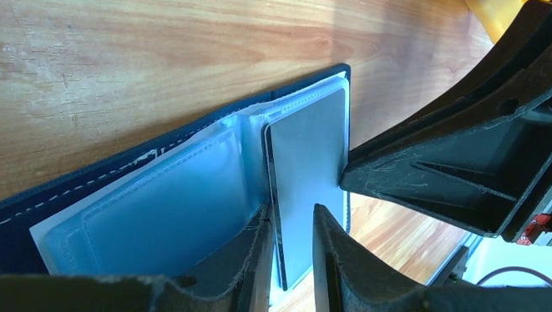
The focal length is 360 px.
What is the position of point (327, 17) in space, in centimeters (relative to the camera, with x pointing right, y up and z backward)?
(2.3, 6.1, -16.1)

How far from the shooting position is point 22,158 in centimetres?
8.9

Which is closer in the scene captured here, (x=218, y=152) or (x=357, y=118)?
(x=218, y=152)

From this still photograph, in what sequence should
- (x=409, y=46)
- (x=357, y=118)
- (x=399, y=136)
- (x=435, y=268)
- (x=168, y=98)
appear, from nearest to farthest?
(x=168, y=98), (x=399, y=136), (x=357, y=118), (x=409, y=46), (x=435, y=268)

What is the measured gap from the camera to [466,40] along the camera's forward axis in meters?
0.310

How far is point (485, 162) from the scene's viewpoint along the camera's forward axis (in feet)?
0.528

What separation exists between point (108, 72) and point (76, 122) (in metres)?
0.015

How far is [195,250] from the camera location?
13.0 centimetres

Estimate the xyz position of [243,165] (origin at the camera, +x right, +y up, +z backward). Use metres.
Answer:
(-0.012, -0.004, -0.140)

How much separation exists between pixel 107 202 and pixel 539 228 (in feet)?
0.579

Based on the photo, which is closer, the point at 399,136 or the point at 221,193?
the point at 221,193

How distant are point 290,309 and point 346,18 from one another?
15.5 cm

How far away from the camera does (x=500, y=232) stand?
16.5 cm

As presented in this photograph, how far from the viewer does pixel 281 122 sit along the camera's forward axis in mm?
140

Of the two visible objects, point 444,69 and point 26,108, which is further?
point 444,69

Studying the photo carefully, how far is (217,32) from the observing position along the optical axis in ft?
0.396

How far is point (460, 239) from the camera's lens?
50.6 centimetres

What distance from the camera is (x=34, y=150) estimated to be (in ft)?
0.295

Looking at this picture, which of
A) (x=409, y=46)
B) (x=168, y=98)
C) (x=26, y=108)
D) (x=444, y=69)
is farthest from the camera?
(x=444, y=69)

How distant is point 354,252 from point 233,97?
71mm

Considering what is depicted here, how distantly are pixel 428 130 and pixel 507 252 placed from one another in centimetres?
65.1

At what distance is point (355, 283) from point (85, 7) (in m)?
0.090

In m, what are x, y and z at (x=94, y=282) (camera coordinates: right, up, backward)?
(-0.017, -0.012, -0.034)
